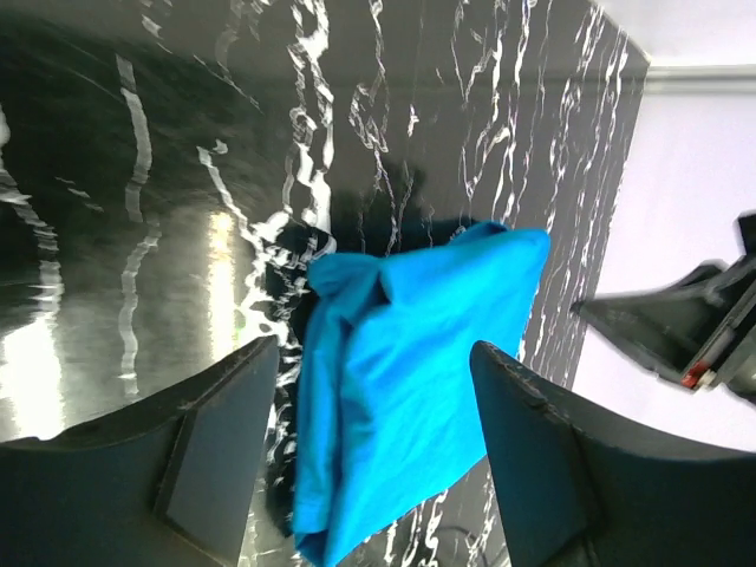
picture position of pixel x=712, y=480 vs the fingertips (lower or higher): lower
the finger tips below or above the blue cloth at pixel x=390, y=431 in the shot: above
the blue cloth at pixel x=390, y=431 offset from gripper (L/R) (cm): right 0.8
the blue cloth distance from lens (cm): 27.1
